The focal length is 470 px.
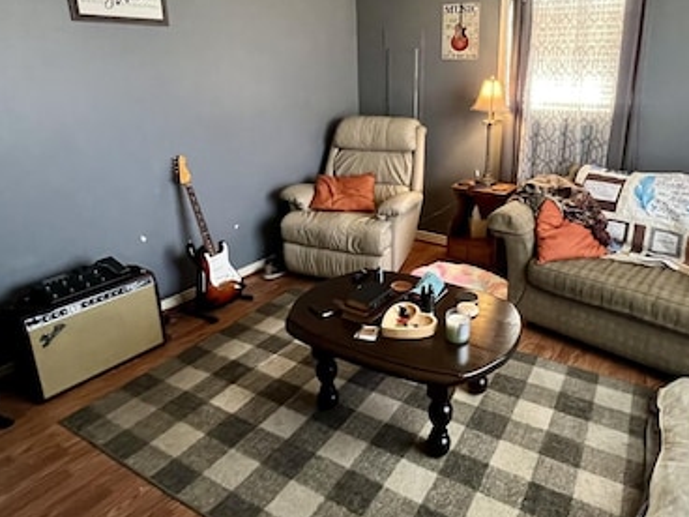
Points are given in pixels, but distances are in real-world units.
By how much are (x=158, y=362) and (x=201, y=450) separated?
2.43 feet

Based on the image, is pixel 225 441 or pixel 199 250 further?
pixel 199 250

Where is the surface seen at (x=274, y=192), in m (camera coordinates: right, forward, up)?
(-0.49, 3.61, 0.53)

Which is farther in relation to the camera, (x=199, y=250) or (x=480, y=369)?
(x=199, y=250)

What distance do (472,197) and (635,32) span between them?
1.49 m

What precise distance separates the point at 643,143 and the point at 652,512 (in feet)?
7.30

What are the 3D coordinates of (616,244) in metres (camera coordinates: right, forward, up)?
(1.58, 2.48, 0.08)

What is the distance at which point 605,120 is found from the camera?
275 cm

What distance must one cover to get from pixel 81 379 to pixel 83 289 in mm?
414

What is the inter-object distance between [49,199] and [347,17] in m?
2.57

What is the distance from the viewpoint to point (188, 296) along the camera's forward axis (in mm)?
3217

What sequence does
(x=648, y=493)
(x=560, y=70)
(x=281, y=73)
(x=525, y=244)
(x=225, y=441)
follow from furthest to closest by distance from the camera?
(x=281, y=73) → (x=560, y=70) → (x=525, y=244) → (x=225, y=441) → (x=648, y=493)

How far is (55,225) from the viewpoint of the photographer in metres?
2.61

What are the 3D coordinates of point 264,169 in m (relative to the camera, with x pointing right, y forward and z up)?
(-0.55, 3.49, 0.68)

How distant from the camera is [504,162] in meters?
3.35

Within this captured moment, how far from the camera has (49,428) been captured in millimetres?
2248

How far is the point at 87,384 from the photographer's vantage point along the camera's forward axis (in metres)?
2.50

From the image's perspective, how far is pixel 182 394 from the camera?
235 centimetres

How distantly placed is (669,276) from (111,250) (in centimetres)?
299

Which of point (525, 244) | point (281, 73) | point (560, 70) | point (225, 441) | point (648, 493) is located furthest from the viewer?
point (281, 73)

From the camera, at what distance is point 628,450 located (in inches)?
69.0

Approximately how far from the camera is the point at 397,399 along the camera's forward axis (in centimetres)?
216
